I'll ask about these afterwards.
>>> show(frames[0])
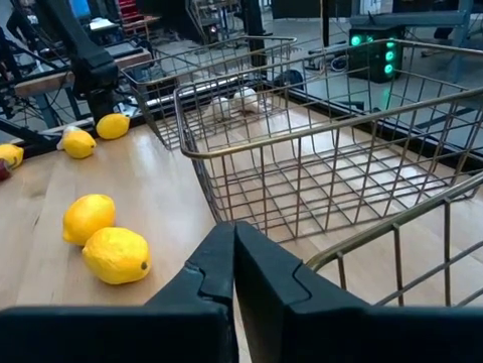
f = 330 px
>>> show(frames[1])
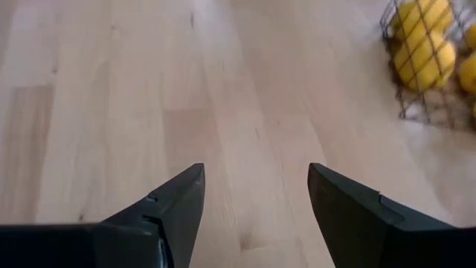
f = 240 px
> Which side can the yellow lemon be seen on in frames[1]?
right
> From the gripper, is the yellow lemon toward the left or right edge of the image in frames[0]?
left
